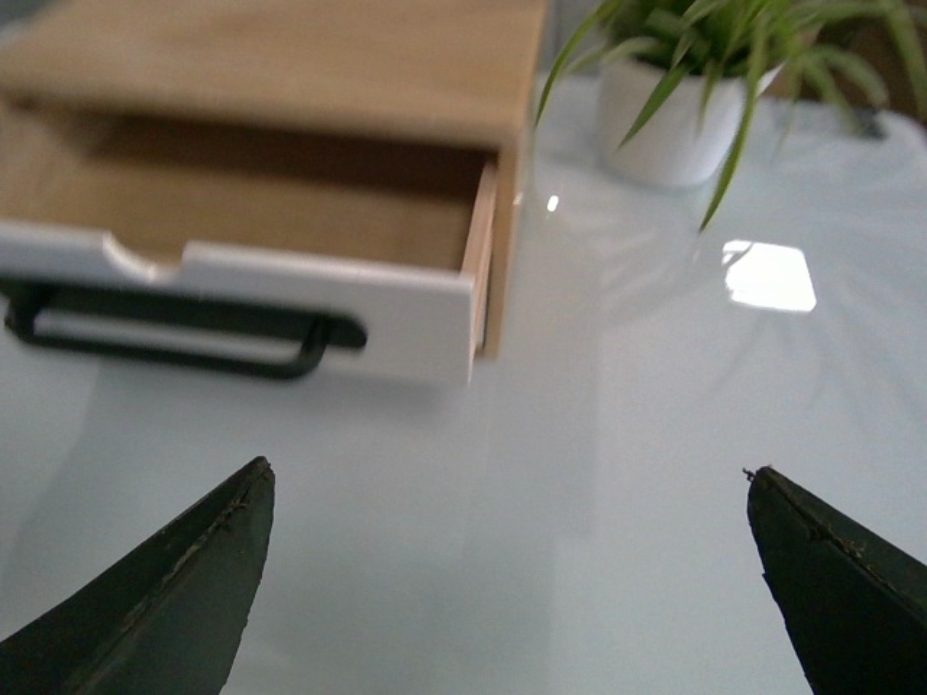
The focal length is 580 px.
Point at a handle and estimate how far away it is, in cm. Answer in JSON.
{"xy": [313, 329], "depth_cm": 27.8}
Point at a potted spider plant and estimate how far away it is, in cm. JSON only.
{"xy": [690, 65], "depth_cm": 51.6}
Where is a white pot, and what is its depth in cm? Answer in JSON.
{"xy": [674, 152], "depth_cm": 58.9}
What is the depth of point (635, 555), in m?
0.382
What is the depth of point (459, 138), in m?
0.324
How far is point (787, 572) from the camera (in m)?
0.088
